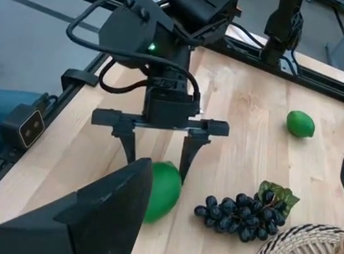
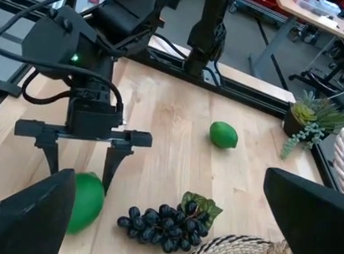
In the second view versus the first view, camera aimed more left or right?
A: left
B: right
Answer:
B: right
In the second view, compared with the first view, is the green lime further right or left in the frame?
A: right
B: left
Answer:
B: left
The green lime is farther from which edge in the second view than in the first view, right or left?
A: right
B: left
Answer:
A: right
